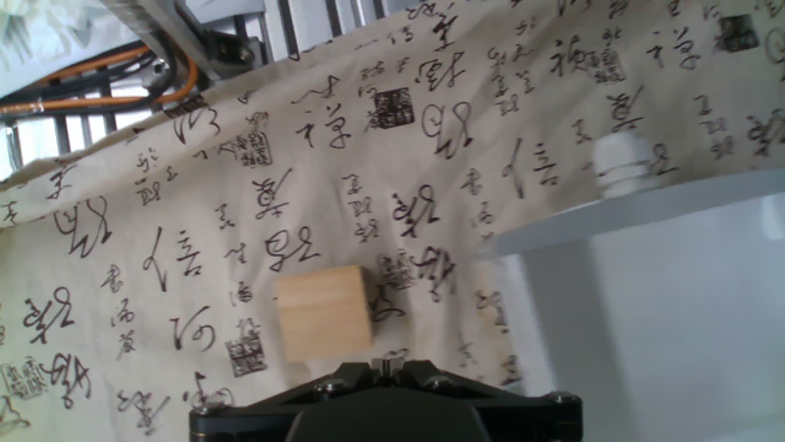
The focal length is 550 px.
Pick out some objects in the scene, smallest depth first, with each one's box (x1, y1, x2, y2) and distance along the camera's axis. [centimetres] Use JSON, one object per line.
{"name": "wooden block", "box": [276, 266, 372, 362], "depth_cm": 38.5}
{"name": "calligraphy print cloth", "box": [0, 0, 785, 441], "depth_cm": 44.0}

